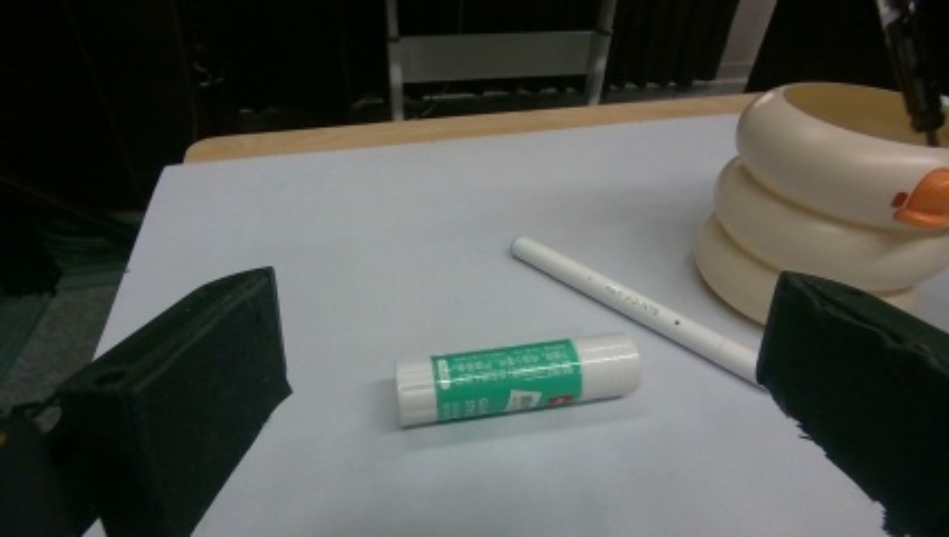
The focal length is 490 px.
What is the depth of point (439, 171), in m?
0.361
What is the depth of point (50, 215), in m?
1.159
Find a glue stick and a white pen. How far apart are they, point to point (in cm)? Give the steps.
Glue stick: at (551, 374), depth ≈ 18.7 cm
White pen: at (724, 352), depth ≈ 21.6 cm
Difference across the image ≈ 8.2 cm
Depth difference = 21.6 − 18.7 = 2.9 cm
Distance = √(difference across the image² + depth difference²) = √(8.2² + 2.9²) = 8.7 cm
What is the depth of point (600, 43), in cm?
174.2
